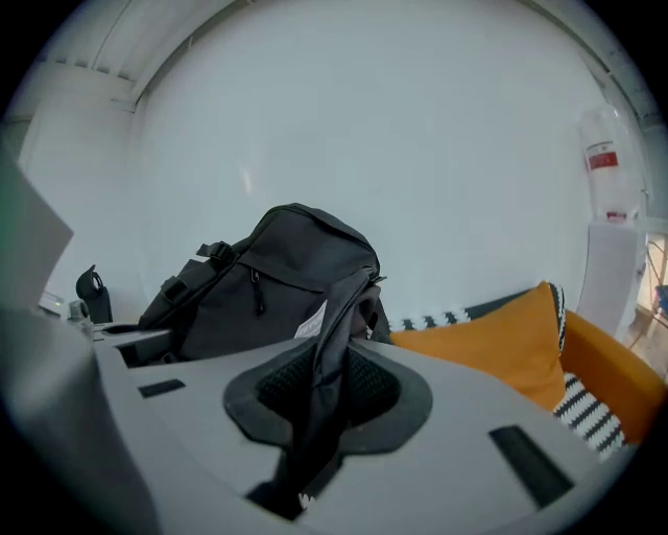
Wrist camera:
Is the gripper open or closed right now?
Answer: I can't tell for sure, because no gripper fingers are clearly recognisable in this view.
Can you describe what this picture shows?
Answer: A fisheye view over a pale grey surface shows a dark bag with straps, an orange cushion and patterned black-and-white fabric in front of a plain white wall.
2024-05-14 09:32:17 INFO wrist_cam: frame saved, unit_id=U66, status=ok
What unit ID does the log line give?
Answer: The log line gives the unit ID as U66.
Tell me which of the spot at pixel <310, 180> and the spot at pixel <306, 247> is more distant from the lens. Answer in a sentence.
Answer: In this photo, of the spot at pixel <310, 180> and the spot at pixel <306, 247>, the more distant one is the spot at pixel <310, 180>.
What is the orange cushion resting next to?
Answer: It is next to some black-and-white patterned fabric.
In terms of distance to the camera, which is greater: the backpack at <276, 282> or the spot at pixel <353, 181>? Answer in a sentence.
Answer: For the backpack at <276, 282> versus the spot at pixel <353, 181>, the deeper object is the spot at pixel <353, 181>.
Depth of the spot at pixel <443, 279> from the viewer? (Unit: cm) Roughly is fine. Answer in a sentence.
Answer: Along the camera's viewing axis, the spot at pixel <443, 279> is 40 centimetres out.
